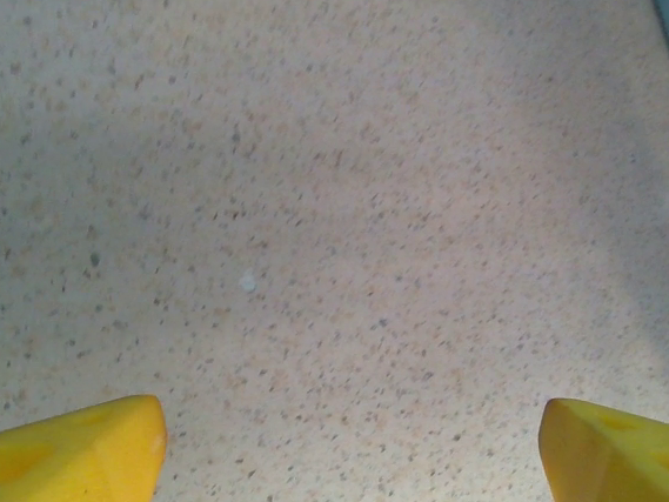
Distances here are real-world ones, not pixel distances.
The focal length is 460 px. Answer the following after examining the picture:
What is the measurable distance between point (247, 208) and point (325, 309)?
0.06 metres

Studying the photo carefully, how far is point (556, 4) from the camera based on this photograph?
1.216 ft

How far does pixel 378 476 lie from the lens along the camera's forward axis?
0.710 feet

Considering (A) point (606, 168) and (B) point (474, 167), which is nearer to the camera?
(B) point (474, 167)

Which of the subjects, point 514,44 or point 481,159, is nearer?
point 481,159

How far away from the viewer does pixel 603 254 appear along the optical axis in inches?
12.83

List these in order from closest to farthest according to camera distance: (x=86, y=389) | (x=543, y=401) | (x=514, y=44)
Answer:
(x=86, y=389) < (x=543, y=401) < (x=514, y=44)

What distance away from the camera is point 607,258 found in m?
0.33

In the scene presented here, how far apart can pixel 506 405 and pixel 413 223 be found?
117 millimetres

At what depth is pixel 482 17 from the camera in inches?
12.79

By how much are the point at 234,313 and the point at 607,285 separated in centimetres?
26.6

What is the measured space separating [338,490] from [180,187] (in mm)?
155

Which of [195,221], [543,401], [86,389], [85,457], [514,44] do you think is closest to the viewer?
[85,457]

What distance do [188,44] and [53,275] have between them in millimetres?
125

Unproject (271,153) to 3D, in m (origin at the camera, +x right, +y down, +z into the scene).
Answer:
(-0.032, -0.049, 0.230)

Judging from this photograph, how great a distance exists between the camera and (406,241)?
25.3cm

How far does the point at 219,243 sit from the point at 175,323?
0.04 metres

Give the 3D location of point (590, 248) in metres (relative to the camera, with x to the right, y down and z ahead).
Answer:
(0.183, -0.002, 0.321)

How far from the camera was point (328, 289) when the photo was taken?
0.23 metres

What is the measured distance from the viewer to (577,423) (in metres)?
0.08

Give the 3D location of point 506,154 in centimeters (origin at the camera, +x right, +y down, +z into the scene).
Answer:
(11.5, -6.5, 30.4)

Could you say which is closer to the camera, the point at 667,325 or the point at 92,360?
the point at 92,360

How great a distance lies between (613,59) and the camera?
1.281 ft
